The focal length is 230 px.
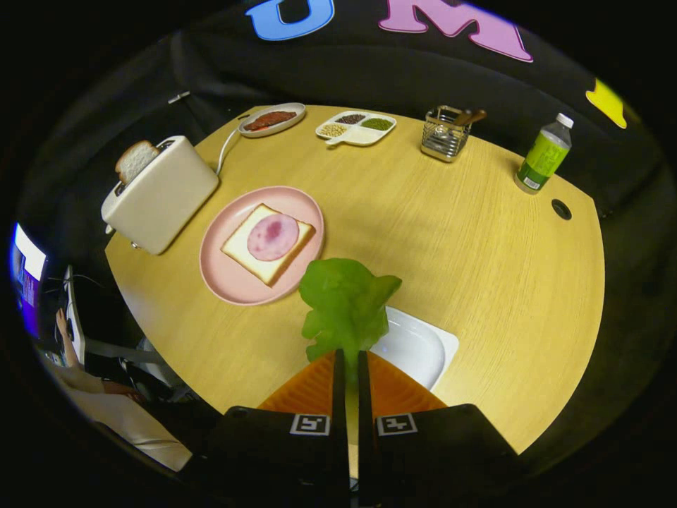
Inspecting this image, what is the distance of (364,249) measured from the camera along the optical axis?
316 mm

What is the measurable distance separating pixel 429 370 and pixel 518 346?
0.129 meters

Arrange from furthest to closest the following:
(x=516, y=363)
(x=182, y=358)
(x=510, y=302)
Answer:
1. (x=182, y=358)
2. (x=510, y=302)
3. (x=516, y=363)

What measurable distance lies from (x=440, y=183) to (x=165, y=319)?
0.559m

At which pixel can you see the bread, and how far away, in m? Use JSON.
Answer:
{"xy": [246, 259], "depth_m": 0.297}

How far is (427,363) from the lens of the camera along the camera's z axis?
8.68 inches

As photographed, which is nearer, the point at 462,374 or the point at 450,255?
the point at 462,374

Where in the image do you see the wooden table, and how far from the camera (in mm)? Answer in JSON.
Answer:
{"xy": [461, 233], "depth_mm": 302}

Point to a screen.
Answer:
[27, 271]

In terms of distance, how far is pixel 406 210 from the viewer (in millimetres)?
338

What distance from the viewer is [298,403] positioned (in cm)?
8.1

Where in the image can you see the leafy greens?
(347, 307)

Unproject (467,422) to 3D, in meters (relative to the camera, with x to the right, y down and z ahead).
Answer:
(0.045, 0.069, 0.050)

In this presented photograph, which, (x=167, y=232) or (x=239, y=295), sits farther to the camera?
(x=167, y=232)

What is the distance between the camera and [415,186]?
0.359m

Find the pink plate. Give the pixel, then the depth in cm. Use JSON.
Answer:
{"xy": [228, 283], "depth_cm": 30.4}

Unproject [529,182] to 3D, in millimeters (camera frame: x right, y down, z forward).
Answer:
(351, -161, 300)

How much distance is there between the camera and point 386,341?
9.57 inches

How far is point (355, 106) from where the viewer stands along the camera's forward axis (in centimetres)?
56.6

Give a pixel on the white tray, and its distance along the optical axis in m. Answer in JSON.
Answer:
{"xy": [423, 346], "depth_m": 0.231}

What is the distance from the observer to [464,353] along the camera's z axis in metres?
0.220

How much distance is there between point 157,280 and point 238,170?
0.323 m

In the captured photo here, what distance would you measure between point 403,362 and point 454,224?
23.4 cm
